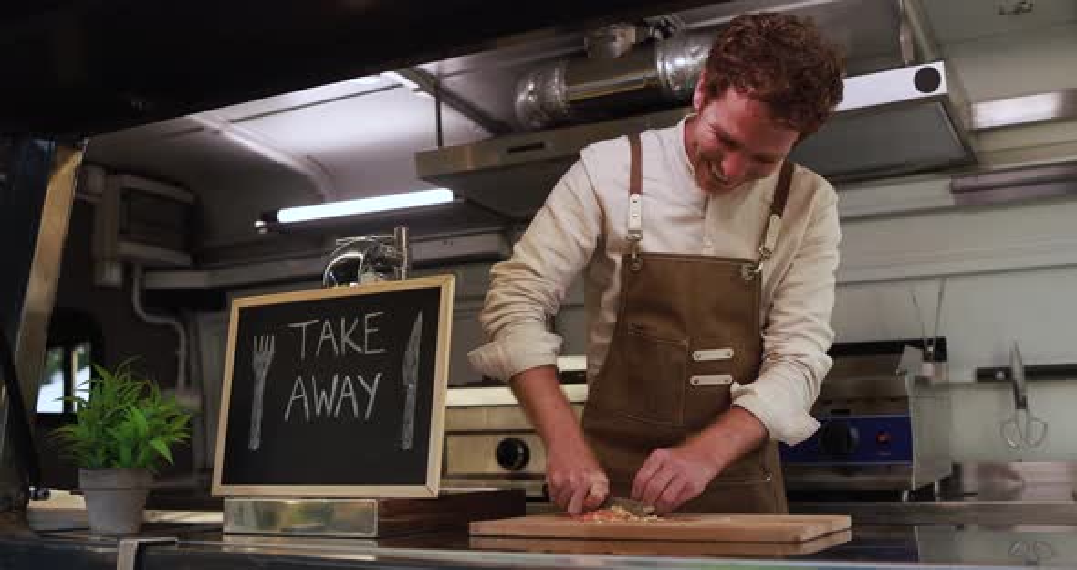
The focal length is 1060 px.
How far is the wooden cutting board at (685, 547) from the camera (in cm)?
107.1
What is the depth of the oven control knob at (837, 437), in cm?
264.1
